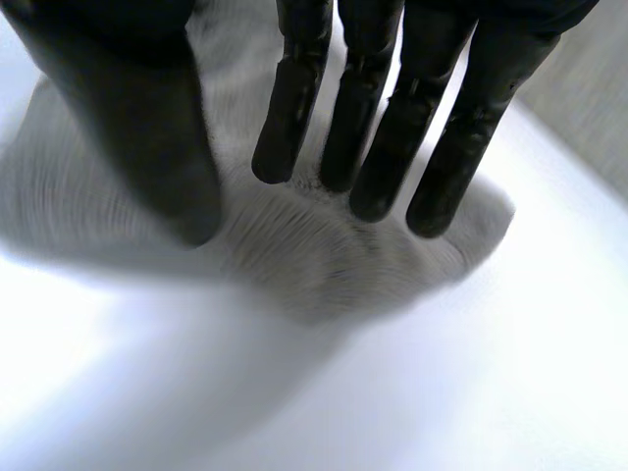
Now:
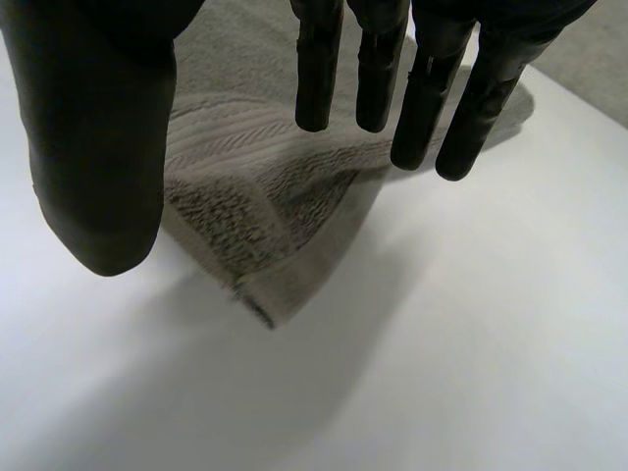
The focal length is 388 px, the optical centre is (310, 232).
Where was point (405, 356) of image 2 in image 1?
out of view
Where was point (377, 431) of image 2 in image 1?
out of view
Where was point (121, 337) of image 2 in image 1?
out of view
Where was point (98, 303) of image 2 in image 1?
out of view
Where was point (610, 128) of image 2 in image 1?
out of view
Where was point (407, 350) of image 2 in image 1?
out of view
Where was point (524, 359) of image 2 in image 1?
out of view
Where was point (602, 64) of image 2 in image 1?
out of view
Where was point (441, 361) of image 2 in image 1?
out of view
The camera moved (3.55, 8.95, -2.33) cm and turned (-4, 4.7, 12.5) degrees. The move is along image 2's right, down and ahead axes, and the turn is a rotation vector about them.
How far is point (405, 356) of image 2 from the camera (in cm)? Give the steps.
Match in image 1: out of view, so can't triangulate
Depth by eye ≈ 20.7 cm
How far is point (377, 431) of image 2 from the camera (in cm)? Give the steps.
Match in image 1: out of view, so can't triangulate
Depth by eye ≈ 18.0 cm
